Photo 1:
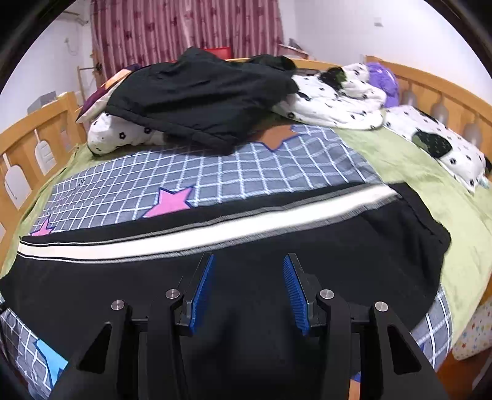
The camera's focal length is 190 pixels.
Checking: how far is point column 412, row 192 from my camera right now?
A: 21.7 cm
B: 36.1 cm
A
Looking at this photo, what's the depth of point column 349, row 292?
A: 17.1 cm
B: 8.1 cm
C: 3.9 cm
A
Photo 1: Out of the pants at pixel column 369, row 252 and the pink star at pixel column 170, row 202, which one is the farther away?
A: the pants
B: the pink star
B
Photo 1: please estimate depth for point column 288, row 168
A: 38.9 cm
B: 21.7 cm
A
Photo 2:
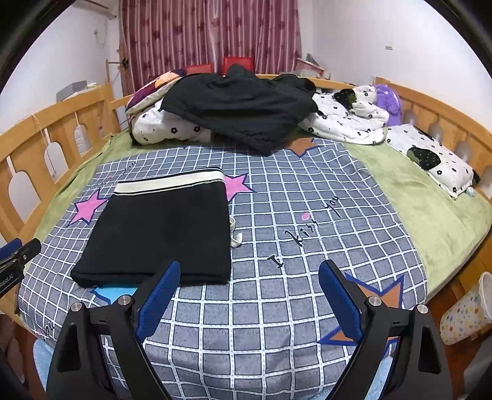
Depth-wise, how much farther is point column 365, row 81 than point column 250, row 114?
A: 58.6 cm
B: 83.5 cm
A
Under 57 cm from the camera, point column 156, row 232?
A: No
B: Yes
B
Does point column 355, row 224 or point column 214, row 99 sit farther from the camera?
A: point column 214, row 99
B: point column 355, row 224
A
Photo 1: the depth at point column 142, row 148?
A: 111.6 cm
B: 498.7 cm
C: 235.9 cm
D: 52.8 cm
D
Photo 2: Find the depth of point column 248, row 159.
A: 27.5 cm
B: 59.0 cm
B
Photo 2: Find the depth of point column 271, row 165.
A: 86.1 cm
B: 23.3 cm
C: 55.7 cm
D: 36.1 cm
C
